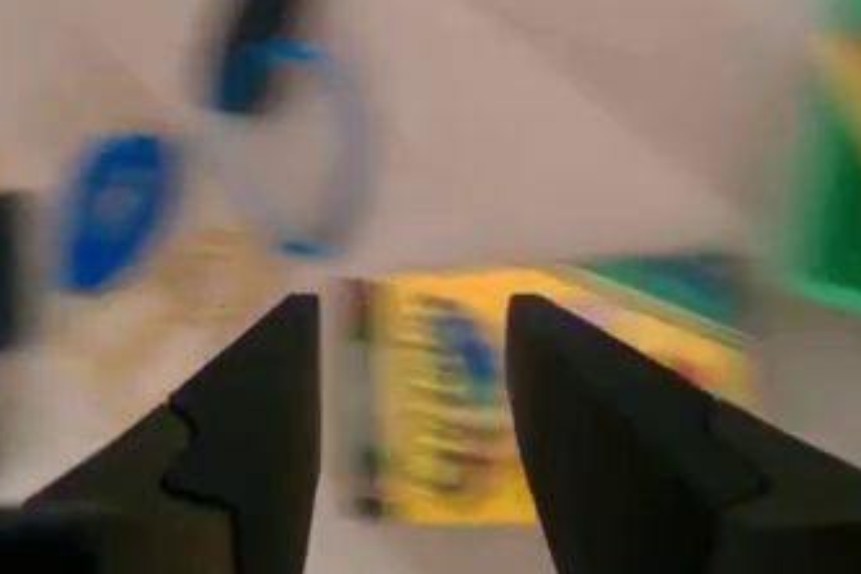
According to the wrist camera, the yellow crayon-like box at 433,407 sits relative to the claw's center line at 9 cm down.
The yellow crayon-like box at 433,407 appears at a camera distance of 25 cm.
